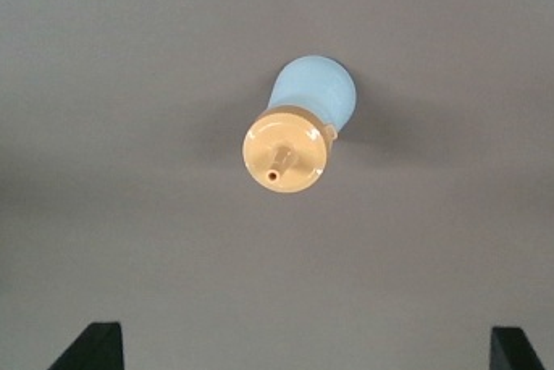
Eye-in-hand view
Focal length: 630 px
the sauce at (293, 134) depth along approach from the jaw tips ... 22.4 centimetres
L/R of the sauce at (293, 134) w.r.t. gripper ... left
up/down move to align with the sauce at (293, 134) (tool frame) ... 2.0 centimetres up
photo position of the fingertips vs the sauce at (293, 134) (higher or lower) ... lower
